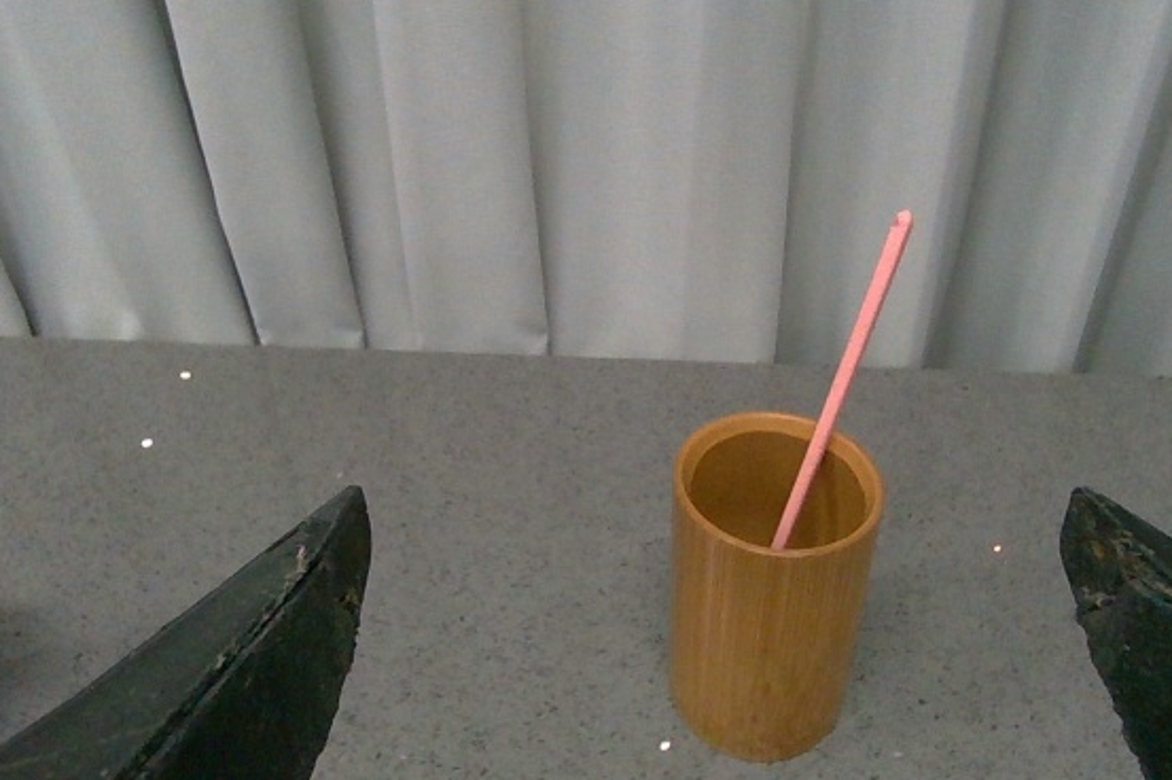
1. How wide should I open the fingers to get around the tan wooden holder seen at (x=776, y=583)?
It's about 0.074 meters across.
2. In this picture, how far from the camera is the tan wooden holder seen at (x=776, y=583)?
About 0.304 meters.
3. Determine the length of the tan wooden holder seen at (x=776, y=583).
Approximately 0.148 meters.
